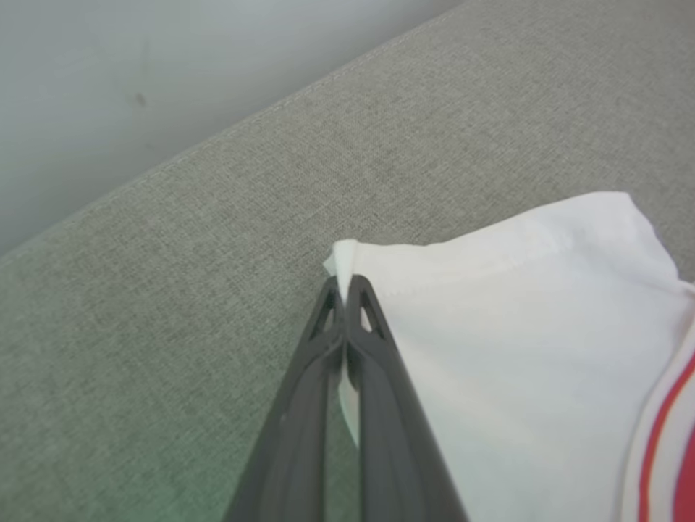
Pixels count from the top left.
By my estimate, the spot at pixel (174, 191) is one hundred twenty-nine millimetres from the camera.
The spot at pixel (502, 264) has a depth from the camera of one hundred thirty-one millimetres.
The segment joining the spot at pixel (596, 237) and the spot at pixel (490, 212) has a length of forty-two millimetres.
The estimated depth of the spot at pixel (366, 151) from the camera is one hundred forty-five millimetres.
In camera coordinates, the spot at pixel (596, 237) has a depth of one hundred forty millimetres.
The estimated depth of the spot at pixel (427, 221) from the camera is one hundred thirty-six millimetres.
The estimated distance from the spot at pixel (403, 198) to the spot at pixel (366, 151) is twenty-six millimetres.
The spot at pixel (427, 221) lies at a distance from the spot at pixel (502, 264) of about thirty-one millimetres.
